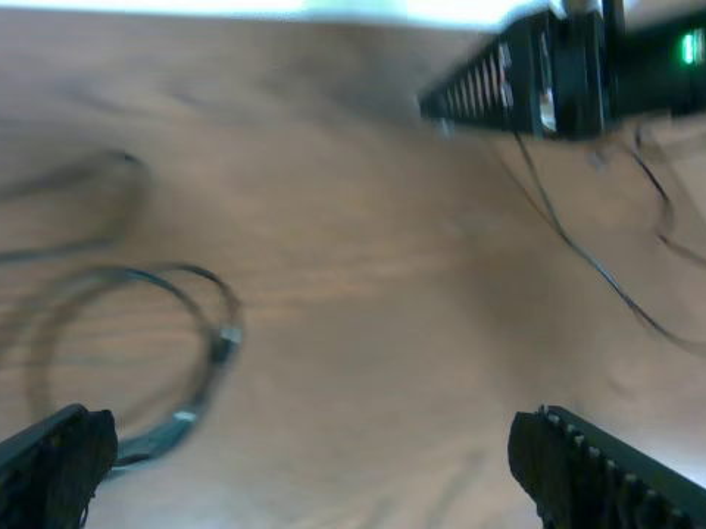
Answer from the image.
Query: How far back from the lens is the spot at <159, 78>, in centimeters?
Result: approximately 45.9 cm
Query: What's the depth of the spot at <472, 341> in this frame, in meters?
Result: approximately 0.513 m
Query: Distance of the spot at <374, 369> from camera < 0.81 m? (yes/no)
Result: yes
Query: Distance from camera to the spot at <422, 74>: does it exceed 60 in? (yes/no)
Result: no
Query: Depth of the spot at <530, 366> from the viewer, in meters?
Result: approximately 0.537 m
